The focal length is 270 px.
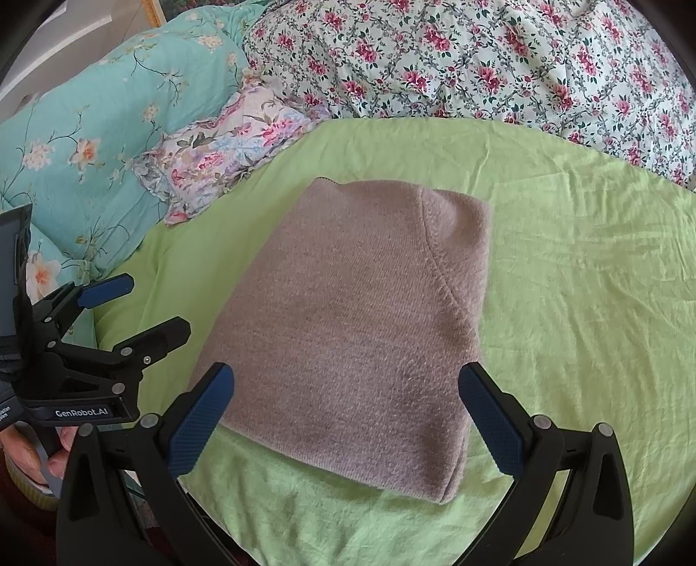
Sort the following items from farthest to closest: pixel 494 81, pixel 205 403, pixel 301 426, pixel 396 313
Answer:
pixel 494 81, pixel 396 313, pixel 301 426, pixel 205 403

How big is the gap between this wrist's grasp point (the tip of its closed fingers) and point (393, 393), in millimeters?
48

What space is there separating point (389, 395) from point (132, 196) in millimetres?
657

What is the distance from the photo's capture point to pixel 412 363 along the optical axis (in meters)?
0.161

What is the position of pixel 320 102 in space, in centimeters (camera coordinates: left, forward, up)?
(6.0, 55.0, 46.6)

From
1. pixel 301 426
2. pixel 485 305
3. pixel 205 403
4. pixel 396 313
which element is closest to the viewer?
pixel 205 403

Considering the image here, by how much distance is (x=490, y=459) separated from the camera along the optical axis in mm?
148

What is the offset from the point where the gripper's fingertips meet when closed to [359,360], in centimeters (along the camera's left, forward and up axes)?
(-0.9, 4.3, -0.9)

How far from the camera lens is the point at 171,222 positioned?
0.508m

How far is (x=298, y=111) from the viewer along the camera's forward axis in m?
0.567

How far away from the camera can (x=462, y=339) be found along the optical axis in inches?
6.33

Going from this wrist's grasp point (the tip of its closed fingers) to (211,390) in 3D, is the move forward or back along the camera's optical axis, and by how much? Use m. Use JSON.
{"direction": "back", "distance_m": 0.044}

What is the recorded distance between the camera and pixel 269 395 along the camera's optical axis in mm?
176

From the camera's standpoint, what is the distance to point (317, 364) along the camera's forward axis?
17.7cm

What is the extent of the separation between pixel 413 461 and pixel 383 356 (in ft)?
0.234

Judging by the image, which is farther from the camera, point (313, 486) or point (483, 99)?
point (483, 99)

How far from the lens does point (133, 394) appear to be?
0.088 metres

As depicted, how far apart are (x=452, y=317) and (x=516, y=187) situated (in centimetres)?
26.3

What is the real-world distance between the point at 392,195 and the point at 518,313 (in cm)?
17.3

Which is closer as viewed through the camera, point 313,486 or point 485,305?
point 313,486

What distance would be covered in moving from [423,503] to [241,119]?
72.4cm

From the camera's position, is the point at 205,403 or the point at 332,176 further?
the point at 332,176

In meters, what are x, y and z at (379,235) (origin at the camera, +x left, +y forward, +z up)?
(-0.031, 0.238, 0.049)

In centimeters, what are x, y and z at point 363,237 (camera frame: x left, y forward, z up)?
(-1.6, 24.0, 4.8)

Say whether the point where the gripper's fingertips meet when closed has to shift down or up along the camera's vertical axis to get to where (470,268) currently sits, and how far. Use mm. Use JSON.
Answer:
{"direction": "up", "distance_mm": 53}

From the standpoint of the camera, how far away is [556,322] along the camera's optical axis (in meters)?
0.192

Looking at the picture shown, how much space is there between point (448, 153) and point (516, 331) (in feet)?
0.990
